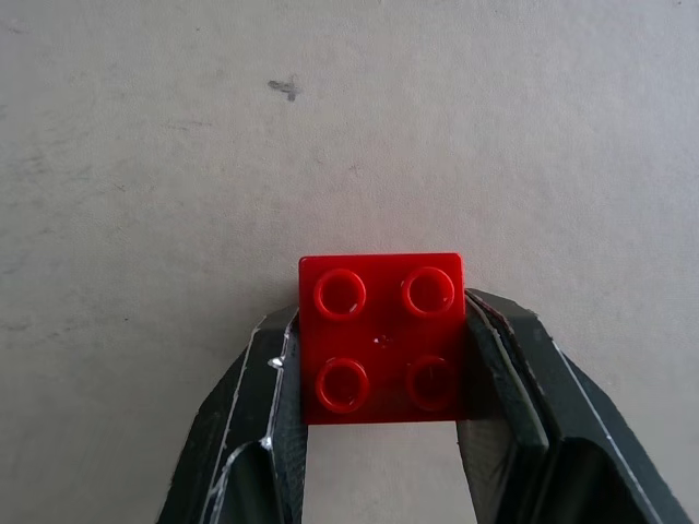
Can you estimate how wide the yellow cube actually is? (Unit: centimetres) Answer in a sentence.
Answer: The camera can't see the yellow cube from here.
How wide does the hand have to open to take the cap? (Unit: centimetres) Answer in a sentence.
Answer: No cap in view, so I can't say.
